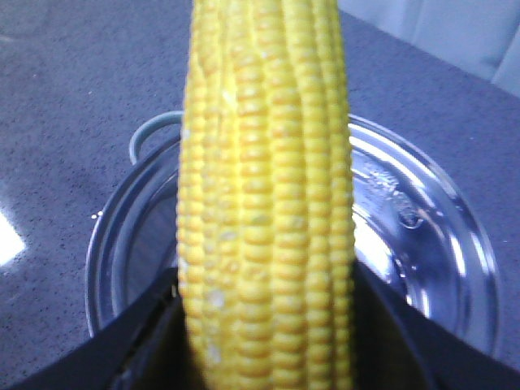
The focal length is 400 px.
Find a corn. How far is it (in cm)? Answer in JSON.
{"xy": [266, 227], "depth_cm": 8.3}
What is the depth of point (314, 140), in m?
0.089
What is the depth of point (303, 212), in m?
0.085
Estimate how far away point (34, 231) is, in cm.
40.4
